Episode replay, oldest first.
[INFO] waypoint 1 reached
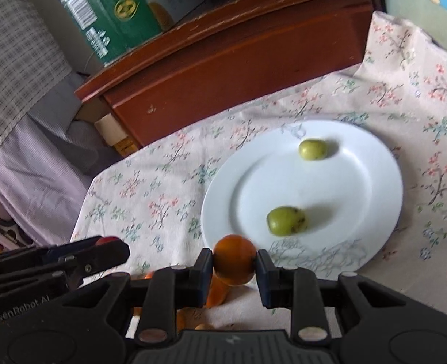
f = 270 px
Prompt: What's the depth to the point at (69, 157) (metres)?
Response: ~0.559 m

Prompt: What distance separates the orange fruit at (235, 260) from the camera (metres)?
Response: ~0.134 m

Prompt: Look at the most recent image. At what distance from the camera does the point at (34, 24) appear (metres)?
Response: ~0.483 m

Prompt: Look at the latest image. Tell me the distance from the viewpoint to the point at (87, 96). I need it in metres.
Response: ~0.379 m

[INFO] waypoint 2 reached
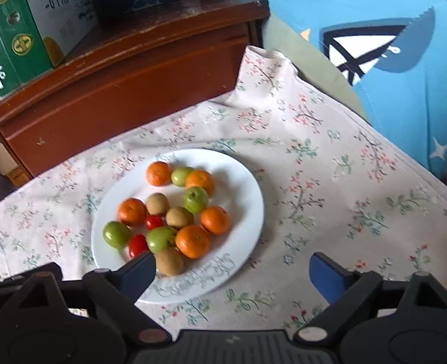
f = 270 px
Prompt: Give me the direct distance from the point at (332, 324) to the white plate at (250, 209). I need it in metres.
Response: ~0.227 m

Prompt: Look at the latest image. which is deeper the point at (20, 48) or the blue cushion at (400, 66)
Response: the point at (20, 48)

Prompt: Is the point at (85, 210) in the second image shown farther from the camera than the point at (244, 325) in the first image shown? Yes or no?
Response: yes

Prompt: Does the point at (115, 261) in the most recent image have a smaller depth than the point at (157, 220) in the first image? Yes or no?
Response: yes

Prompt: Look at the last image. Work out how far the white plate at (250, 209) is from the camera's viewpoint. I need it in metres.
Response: ~0.284 m

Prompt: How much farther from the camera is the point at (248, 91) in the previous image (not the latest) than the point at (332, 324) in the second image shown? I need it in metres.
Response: 0.333 m

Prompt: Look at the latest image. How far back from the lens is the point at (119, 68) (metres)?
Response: ~0.343 m

